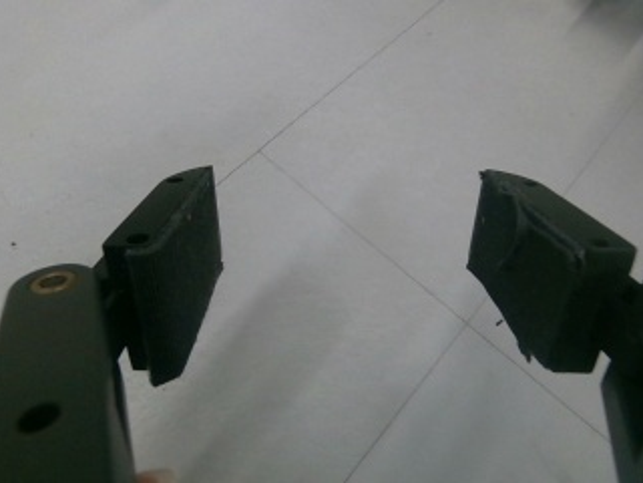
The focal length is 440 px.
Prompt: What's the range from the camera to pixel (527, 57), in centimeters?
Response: 18.7 centimeters.

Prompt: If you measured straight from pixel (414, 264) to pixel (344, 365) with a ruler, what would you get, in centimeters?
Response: 4.0 centimeters.

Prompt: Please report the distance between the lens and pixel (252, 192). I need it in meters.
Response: 0.151 meters.

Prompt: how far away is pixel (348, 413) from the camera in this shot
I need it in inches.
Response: 4.8 inches.

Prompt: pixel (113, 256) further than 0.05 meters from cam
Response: Yes.

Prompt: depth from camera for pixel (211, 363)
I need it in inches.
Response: 5.0 inches.

